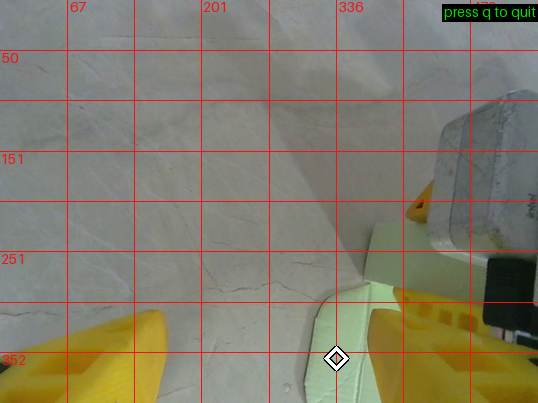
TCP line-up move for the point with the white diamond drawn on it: right: 4.5 cm and down: 10.6 cm
